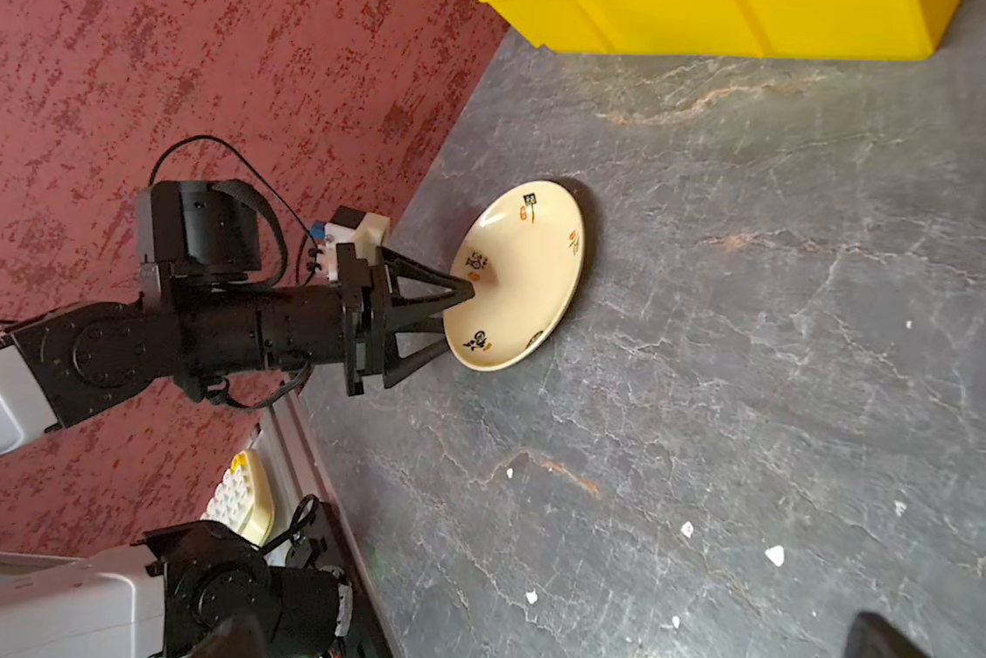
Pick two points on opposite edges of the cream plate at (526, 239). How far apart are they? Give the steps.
True size ≈ 15.2 cm
Edges: (466, 365), (561, 187)
Size in the image = sqrt((561 - 466)^2 + (365 - 187)^2) = 202 px
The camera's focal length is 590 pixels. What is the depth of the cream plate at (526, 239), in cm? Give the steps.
Depth = focal length * true size / size in the image = 590 * 15.2 / 202 = 44.4 cm
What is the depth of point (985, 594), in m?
0.231
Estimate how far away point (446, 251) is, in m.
0.574
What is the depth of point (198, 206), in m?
0.392
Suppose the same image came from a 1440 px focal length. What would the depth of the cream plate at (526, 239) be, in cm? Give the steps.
Depth = focal length * true size / size in the image = 1440 * 15.2 / 202 = 108.4 cm
